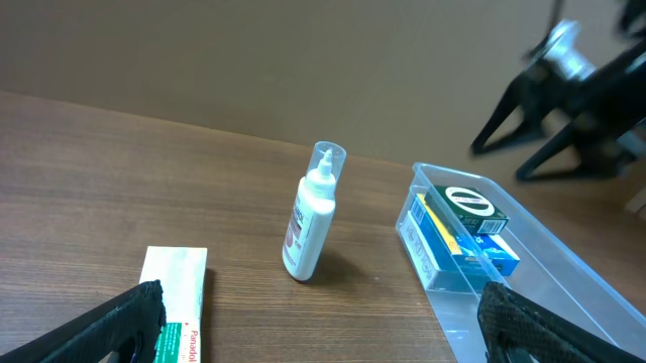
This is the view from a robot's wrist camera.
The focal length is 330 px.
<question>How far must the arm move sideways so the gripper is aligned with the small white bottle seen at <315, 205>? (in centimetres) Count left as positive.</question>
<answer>0.7</answer>
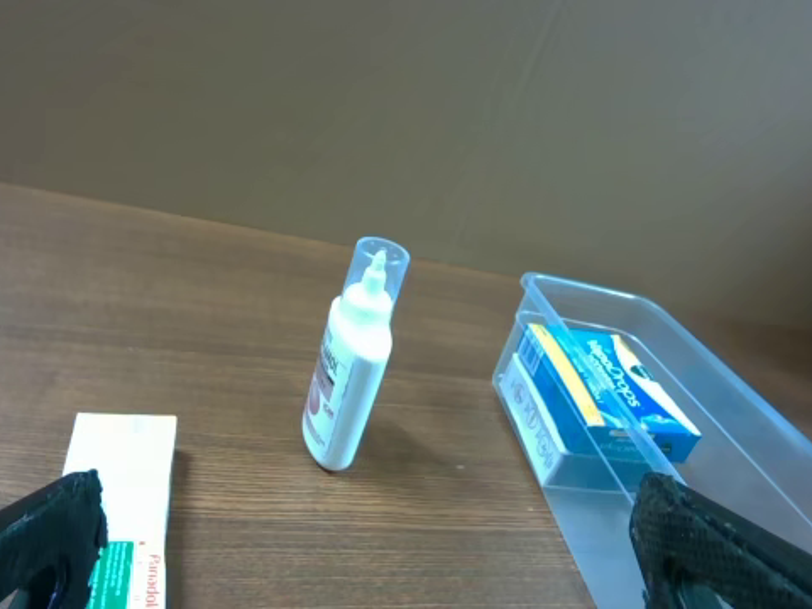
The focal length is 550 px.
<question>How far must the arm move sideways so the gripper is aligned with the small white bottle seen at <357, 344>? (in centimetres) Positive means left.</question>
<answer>0.7</answer>
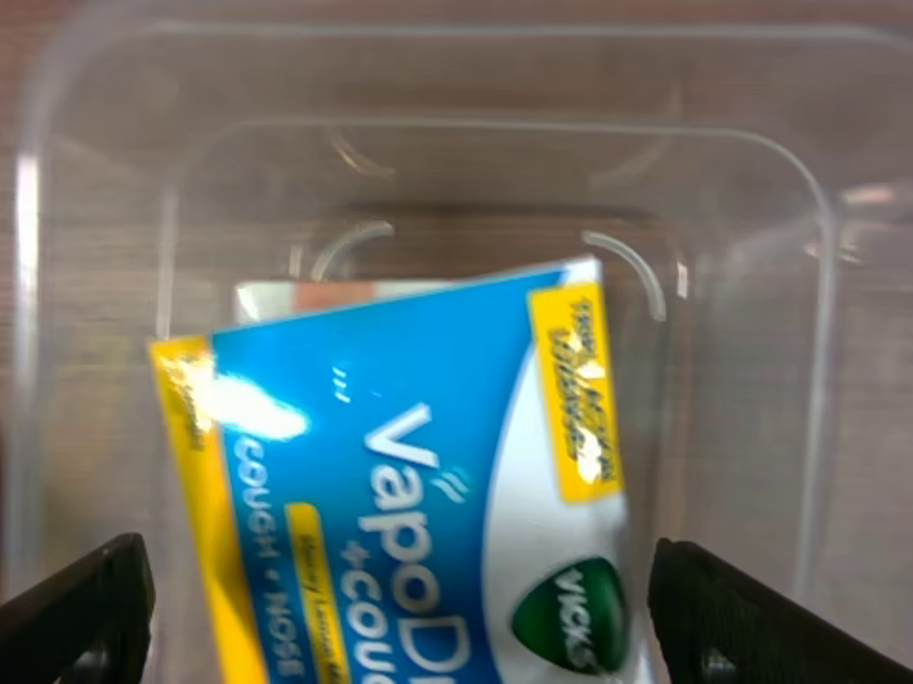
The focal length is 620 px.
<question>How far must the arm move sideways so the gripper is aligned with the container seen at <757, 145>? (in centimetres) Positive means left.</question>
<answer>-9.4</answer>
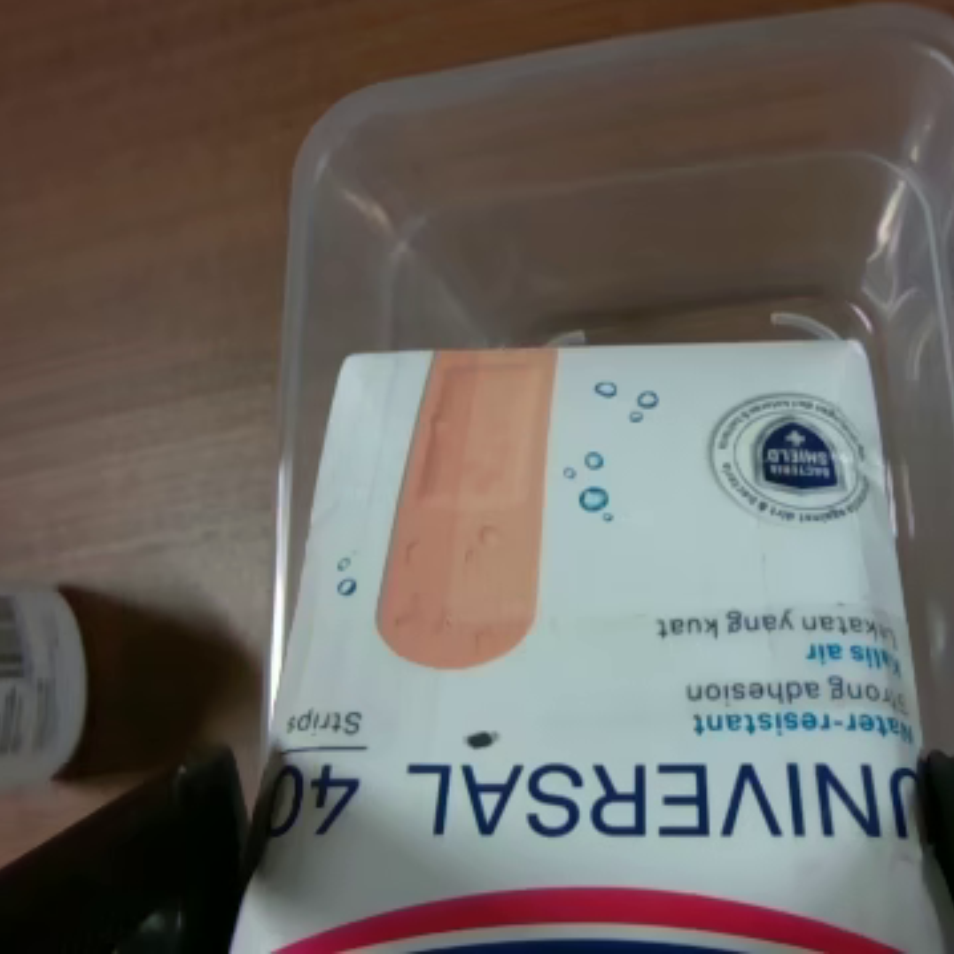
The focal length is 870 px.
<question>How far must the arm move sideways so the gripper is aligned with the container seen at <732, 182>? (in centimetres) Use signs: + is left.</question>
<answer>-2.9</answer>
